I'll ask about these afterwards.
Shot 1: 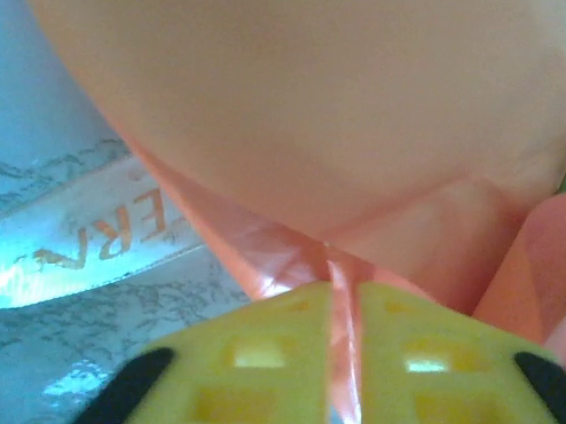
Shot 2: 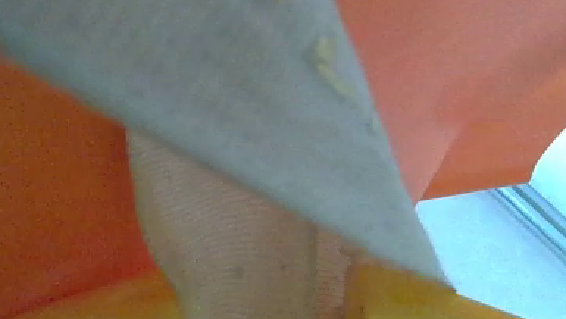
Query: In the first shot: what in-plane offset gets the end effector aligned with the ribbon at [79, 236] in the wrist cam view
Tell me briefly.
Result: That's 4.9 cm to the left and 2.1 cm up.
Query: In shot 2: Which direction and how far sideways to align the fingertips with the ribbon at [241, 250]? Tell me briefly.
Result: 0.5 cm to the left or so.
